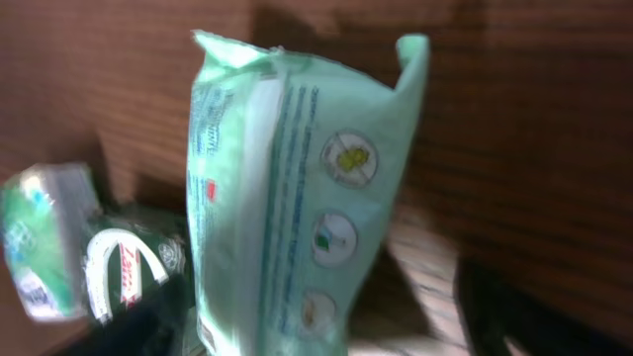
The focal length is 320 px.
If this photo were rotated 90 degrees counterclockwise, would the green-and-white tissue pack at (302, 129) be above or below the green packet at (49, 197)?
above
Lowering the maximum range of a depth filter until one of the green packet at (49, 197) or the green-and-white tissue pack is dropped, which goes first?
the green packet
The arm must reach the green packet at (49, 197), starting from the green-and-white tissue pack; which direction across the image is that, left or right?
left
In the OpenGL convention, where the camera looks down the negative z axis, which object has the more negative z value, the green packet at (49, 197) or the green-and-white tissue pack?
the green packet
